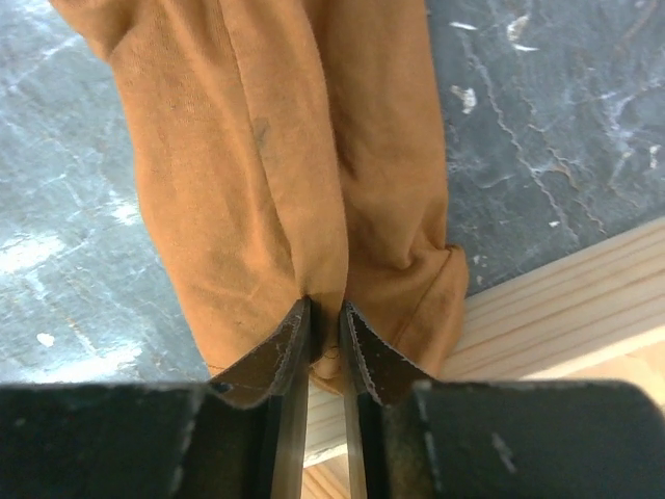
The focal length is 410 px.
the point at (89, 64) camera depth - 130 mm
the point at (109, 163) distance from lens - 146 mm
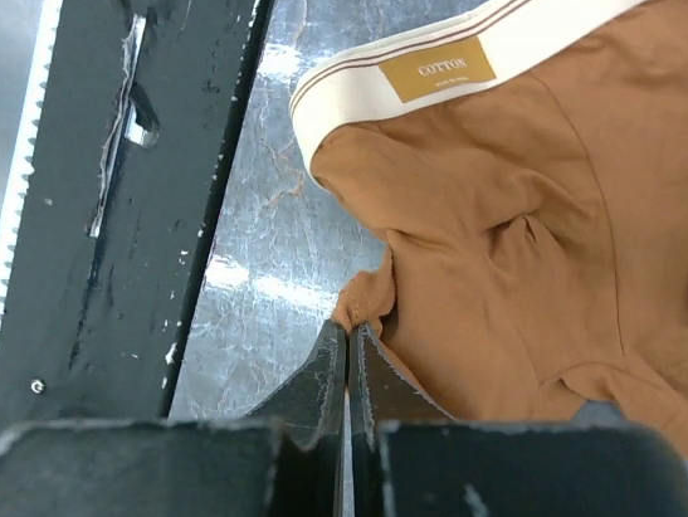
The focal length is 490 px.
the point at (113, 66) camera depth - 282 mm
the point at (372, 413) distance from lens - 82 mm
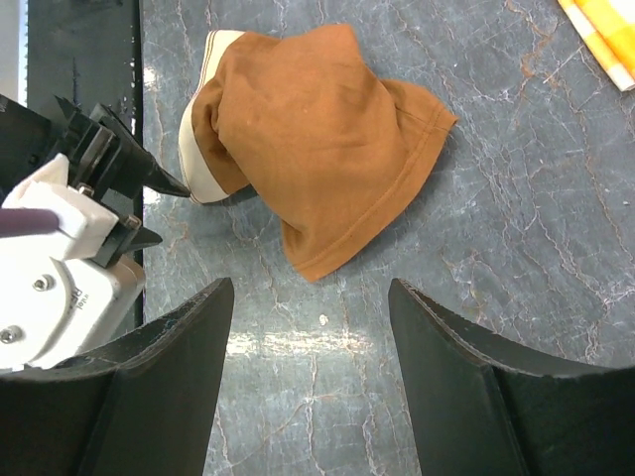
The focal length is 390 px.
the point at (570, 233) camera depth - 240 mm
the point at (240, 303) distance from lens - 292 mm
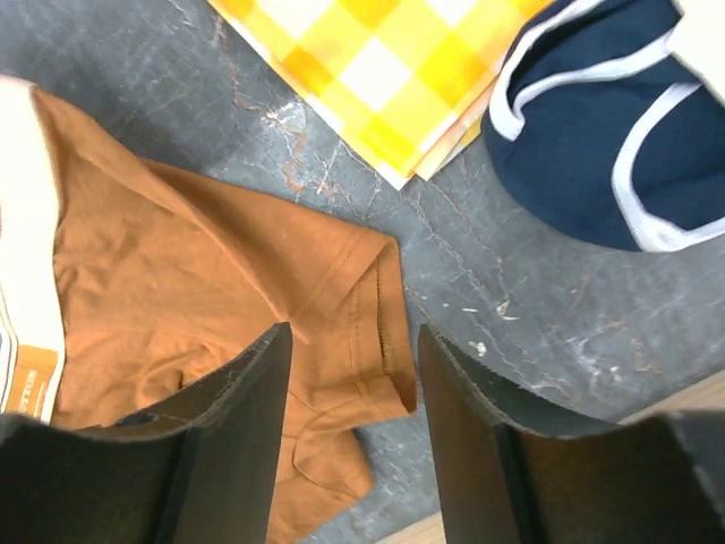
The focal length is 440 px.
the point at (611, 170) camera depth - 218 mm
the point at (287, 297) distance from lens - 229 mm
